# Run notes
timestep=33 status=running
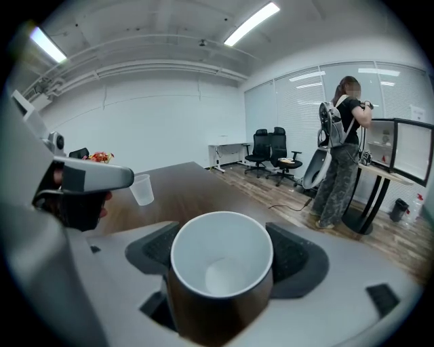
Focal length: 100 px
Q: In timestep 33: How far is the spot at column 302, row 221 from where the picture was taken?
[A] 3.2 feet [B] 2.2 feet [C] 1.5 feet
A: [A]
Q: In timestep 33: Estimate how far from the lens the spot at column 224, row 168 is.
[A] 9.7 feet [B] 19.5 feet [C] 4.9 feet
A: [A]
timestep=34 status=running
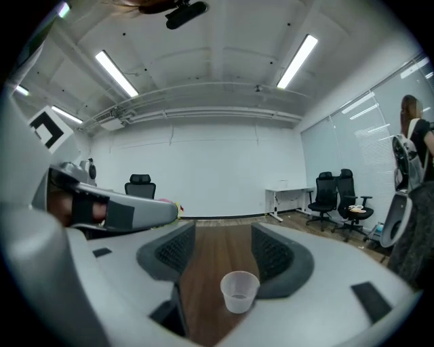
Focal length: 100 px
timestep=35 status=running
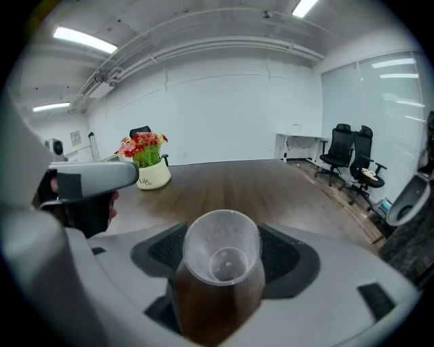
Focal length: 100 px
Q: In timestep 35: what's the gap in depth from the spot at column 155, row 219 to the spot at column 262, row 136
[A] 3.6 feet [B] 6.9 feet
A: [B]
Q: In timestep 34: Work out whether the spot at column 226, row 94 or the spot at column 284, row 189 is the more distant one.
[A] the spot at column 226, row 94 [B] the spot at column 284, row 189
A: [A]
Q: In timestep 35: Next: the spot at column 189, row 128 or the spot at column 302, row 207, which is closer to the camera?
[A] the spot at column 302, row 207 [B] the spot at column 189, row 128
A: [A]
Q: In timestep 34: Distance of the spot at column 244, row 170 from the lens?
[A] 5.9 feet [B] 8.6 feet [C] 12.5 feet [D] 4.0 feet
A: [B]
